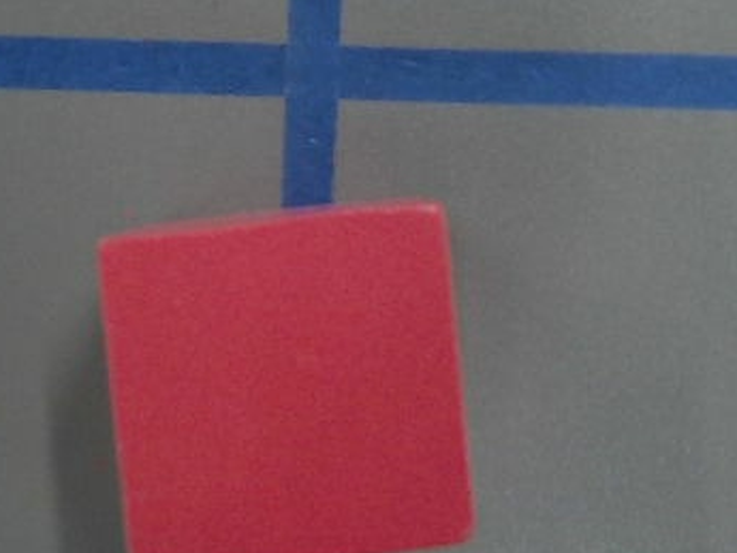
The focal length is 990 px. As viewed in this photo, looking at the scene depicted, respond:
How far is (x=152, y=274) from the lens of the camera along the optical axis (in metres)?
0.14

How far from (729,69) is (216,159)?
0.319 feet

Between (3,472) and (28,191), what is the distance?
5.6 centimetres

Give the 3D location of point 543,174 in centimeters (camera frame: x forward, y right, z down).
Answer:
(19.1, 3.3, -2.0)

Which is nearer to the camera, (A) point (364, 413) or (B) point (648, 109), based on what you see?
(A) point (364, 413)

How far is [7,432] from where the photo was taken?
18.9 centimetres

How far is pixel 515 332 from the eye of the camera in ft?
0.64

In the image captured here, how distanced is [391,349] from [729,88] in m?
0.09

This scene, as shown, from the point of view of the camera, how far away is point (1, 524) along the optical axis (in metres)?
0.19

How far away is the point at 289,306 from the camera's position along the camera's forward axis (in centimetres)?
14.0

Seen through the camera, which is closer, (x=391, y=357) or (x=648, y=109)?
(x=391, y=357)

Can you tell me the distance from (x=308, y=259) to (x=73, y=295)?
68 millimetres

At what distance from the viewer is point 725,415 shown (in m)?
0.20

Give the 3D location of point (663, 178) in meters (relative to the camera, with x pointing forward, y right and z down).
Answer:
(0.193, 0.055, -0.019)

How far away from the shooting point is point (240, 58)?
18.4 centimetres

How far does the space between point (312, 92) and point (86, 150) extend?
4.5 cm

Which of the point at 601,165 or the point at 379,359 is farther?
the point at 601,165

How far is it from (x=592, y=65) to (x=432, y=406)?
0.267ft

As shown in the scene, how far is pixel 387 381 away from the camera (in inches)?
5.61

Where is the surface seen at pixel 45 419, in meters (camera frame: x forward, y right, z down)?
(0.189, -0.063, 0.028)

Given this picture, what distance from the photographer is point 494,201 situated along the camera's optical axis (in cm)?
19.1
